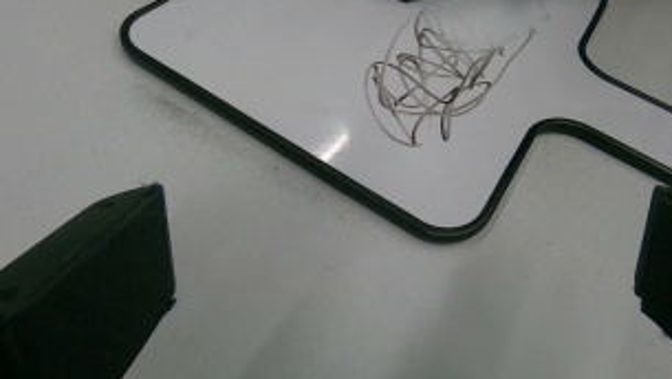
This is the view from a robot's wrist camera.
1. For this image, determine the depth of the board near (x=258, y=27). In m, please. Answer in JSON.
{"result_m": 0.20}
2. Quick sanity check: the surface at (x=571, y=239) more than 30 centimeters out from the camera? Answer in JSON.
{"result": false}
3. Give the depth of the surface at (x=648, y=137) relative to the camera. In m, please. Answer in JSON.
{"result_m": 0.19}
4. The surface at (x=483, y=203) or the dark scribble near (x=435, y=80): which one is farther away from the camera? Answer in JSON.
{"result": "dark scribble near (x=435, y=80)"}
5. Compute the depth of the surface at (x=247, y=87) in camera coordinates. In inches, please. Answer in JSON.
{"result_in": 7}
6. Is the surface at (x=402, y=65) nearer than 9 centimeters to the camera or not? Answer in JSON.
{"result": false}
